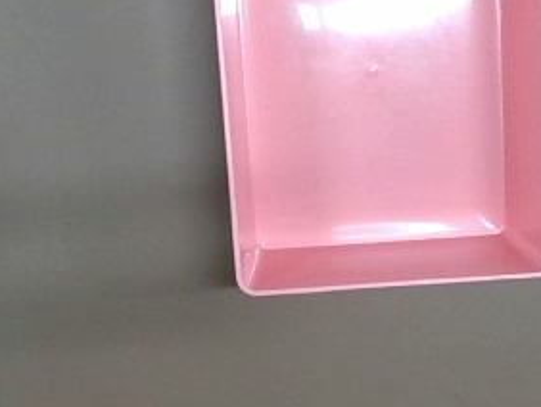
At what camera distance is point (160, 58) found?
62.9cm

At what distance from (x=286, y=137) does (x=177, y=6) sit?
14.4 centimetres

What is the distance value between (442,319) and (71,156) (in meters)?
0.357

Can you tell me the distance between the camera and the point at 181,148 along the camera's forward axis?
25.33 inches

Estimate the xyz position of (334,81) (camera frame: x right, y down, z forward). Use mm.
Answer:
(55, -104, 630)

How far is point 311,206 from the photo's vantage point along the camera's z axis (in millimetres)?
652

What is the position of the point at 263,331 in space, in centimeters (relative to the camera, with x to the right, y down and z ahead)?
(-0.6, 11.4, 67.3)

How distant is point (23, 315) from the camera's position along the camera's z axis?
676 millimetres

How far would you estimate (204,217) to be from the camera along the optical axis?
65.4 centimetres

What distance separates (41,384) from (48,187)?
7.30 inches

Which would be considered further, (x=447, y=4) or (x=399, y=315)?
(x=399, y=315)

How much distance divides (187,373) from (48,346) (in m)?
0.128

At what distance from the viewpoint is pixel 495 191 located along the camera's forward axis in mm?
644

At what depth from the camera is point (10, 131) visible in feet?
2.113

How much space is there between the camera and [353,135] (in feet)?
2.095

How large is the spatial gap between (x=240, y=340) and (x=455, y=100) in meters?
0.284

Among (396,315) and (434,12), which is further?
(396,315)

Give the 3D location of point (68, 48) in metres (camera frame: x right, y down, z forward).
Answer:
(-0.173, -0.132, 0.630)

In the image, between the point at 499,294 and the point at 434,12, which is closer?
the point at 434,12

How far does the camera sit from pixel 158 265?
0.664 meters

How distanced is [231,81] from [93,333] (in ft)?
0.885
